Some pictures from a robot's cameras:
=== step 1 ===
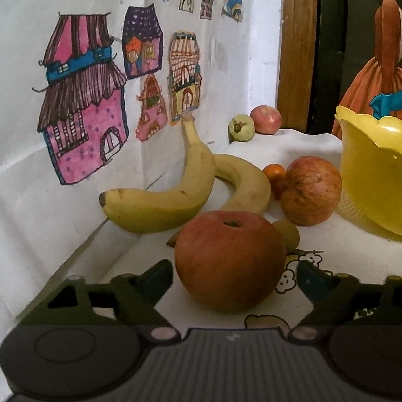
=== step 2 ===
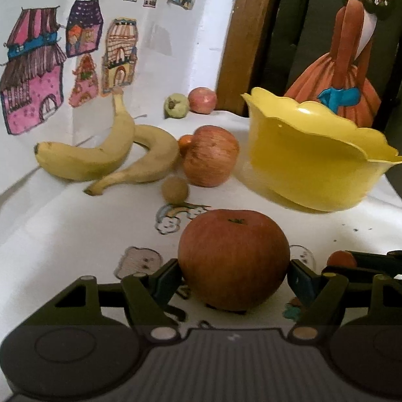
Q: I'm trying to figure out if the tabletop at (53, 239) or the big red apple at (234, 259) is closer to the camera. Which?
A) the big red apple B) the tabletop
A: A
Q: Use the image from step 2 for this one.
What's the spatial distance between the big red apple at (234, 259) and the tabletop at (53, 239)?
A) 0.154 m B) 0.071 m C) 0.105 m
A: A
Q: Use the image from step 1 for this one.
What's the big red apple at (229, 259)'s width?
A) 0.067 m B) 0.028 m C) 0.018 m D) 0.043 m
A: A
